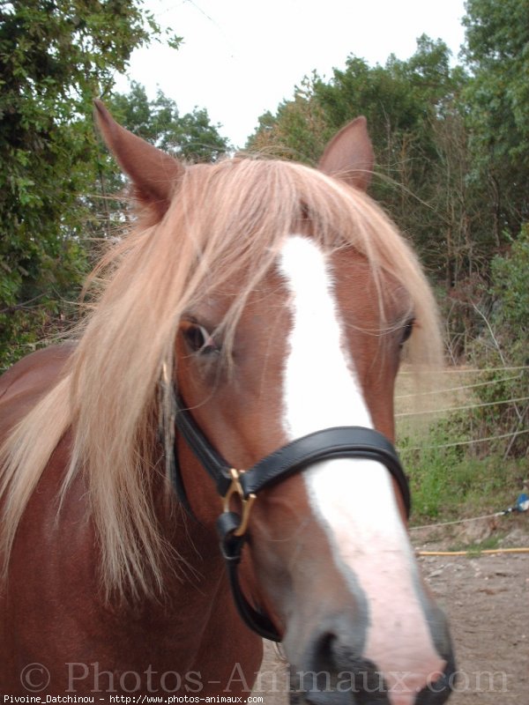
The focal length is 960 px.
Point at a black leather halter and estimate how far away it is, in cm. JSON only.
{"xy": [269, 478], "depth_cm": 91.3}
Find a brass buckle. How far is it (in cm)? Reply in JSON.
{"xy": [242, 500], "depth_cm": 94.7}
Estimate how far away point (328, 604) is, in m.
0.86
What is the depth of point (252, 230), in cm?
103.0
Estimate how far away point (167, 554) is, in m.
1.14
